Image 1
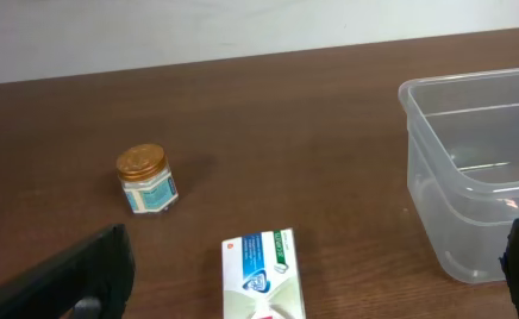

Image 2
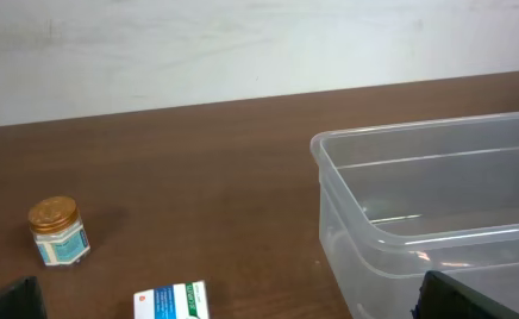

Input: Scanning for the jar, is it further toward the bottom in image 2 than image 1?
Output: yes
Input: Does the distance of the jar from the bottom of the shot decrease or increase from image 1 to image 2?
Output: decrease
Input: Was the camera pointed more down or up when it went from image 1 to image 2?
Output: up
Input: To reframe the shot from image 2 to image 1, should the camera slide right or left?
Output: left
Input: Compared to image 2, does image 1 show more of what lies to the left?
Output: yes
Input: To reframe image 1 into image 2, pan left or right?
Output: right
